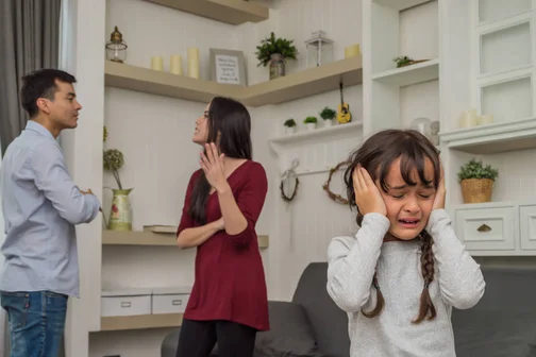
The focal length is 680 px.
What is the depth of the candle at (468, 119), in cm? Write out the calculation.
Opposite edges: (468, 109), (468, 128)
Real size ≈ 7.7 cm
Size in pixels = 128 - 109 = 19 px
Depth = focal length · real size / size in pixels = 680 · 7.7 / 19 = 275.6 cm
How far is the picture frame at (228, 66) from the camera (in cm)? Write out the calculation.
Opposite edges: (209, 66), (246, 66)
Real size ≈ 22.2 cm
Size in pixels = 246 - 209 = 37 px
Depth = focal length · real size / size in pixels = 680 · 22.2 / 37 = 408.0 cm
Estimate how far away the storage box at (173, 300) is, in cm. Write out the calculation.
Opposite edges: (151, 300), (188, 299)
Real size ≈ 19.8 cm
Size in pixels = √((188 - 151)² + (300 - 299)²) = 37 px
Depth = focal length · real size / size in pixels = 680 · 19.8 / 37 = 363.9 cm
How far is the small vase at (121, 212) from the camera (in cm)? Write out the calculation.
Opposite edges: (120, 189), (119, 230)
Real size ≈ 22.4 cm
Size in pixels = √((120 - 119)² + (230 - 189)²) = 41 px
Depth = focal length · real size / size in pixels = 680 · 22.4 / 41 = 371.5 cm
